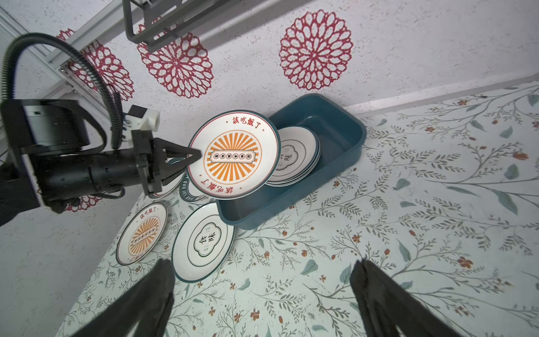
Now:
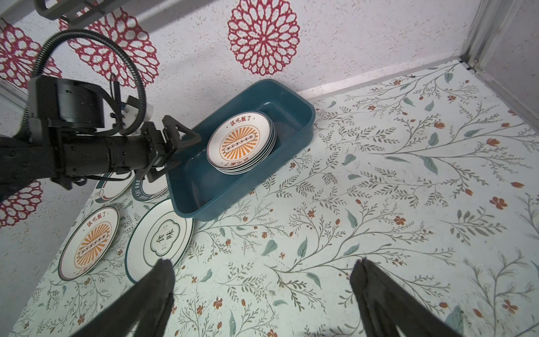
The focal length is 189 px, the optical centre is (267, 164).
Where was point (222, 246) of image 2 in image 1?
[261, 257]
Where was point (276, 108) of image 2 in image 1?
[320, 123]
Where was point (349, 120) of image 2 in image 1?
[403, 141]
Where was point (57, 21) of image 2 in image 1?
[136, 42]
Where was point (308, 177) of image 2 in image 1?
[353, 198]
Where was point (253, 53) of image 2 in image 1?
[302, 69]
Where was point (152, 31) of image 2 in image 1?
[211, 49]
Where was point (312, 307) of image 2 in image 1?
out of view
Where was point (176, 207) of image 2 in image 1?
[220, 212]
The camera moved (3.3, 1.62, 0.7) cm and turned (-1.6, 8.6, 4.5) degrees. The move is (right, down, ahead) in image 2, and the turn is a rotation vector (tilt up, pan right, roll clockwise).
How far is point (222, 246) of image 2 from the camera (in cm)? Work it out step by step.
Same point in image 1: (261, 257)
Lens distortion: small, but non-square pixels can throw off triangulation
Estimated depth ≈ 37.8 cm
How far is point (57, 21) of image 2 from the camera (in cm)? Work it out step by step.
Same point in image 1: (136, 42)
Lens distortion: small, but non-square pixels can throw off triangulation
Estimated depth ≈ 42.5 cm
